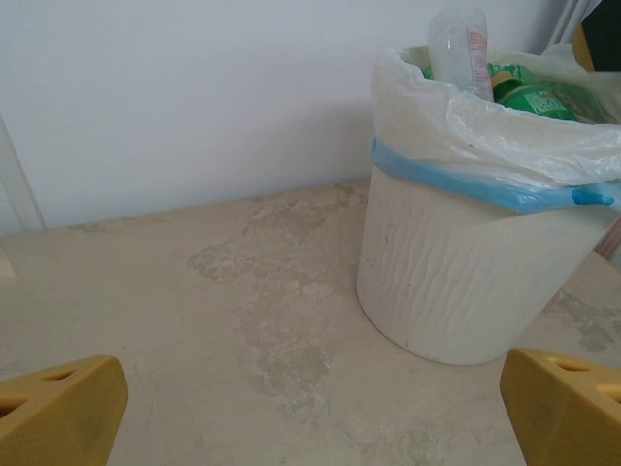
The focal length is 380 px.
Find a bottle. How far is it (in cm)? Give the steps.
Position in the image: (458, 29)
Opposite edges: (429, 56), (485, 51)
Apparent size = √((485 - 429)² + (56 - 51)²) = 56 px
Actual size ≈ 5.0 cm
Depth = focal length × actual size / apparent size = 380 × 5.0 / 56 = 33.9 cm
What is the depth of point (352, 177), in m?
0.793
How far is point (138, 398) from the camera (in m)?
0.380
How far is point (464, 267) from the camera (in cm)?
34.6
